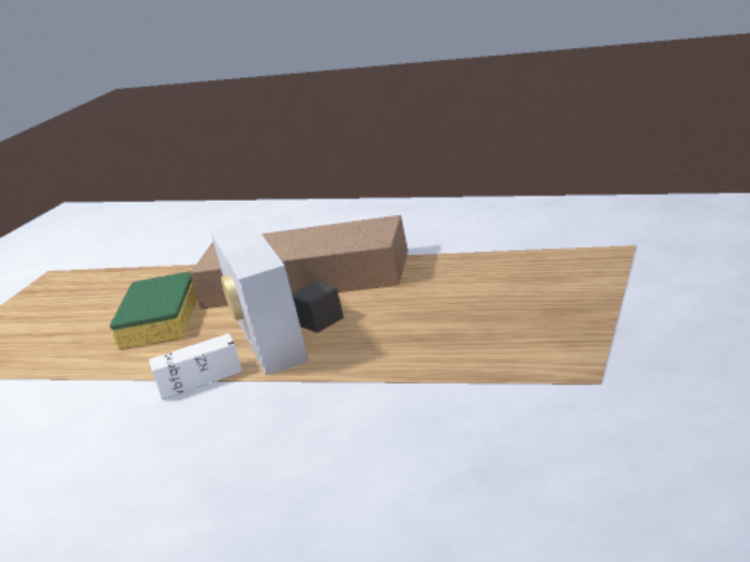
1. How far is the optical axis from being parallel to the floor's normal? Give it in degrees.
approximately 66 deg
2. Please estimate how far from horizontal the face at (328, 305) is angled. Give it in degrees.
approximately 90 deg
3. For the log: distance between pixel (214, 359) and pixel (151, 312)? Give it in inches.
approximately 5.0in
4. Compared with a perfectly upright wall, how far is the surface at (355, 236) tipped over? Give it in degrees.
approximately 90 deg
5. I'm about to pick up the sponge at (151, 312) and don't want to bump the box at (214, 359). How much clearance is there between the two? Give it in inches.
approximately 3.1in
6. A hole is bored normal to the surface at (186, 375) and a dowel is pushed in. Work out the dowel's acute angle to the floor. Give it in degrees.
approximately 0 deg
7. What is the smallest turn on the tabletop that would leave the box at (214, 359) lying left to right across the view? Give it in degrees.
approximately 19 deg
